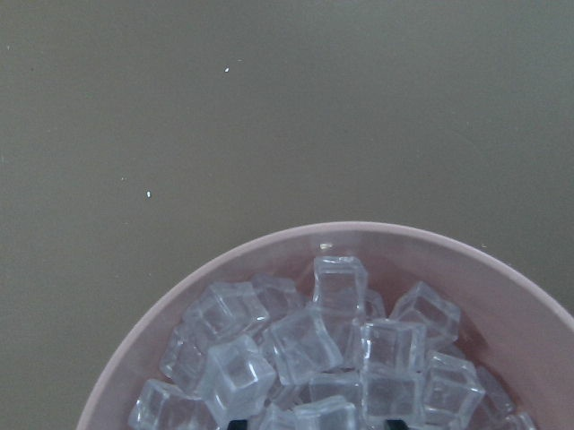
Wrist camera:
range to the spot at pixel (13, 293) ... 24.7 cm
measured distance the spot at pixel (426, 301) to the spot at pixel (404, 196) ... 8.6 cm
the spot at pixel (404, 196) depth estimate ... 25.2 cm
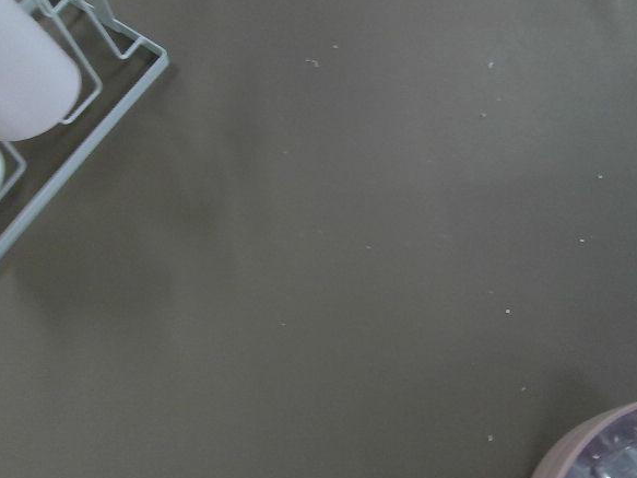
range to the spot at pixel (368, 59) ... 46.3 cm
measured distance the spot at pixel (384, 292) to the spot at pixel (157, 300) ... 17.4 cm
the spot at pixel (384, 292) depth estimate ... 40.3 cm
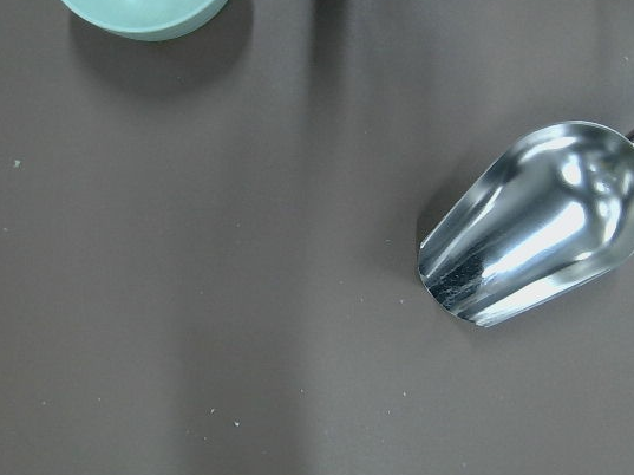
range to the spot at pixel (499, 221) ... 35.2 cm
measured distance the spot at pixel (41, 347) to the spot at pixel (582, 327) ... 37.3 cm
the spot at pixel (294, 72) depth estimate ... 38.6 cm
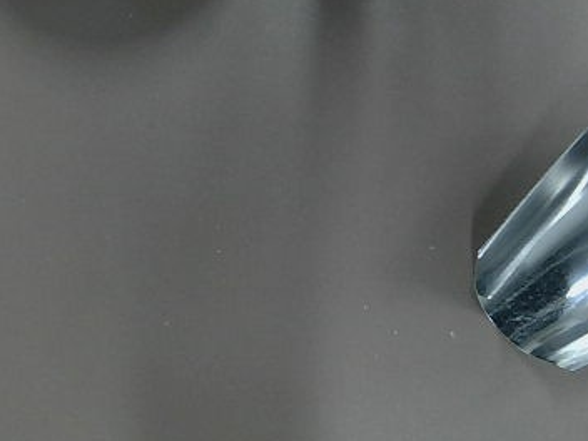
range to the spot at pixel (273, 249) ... 37.8 cm
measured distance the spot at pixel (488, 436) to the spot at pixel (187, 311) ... 15.7 cm
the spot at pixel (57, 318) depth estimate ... 38.5 cm
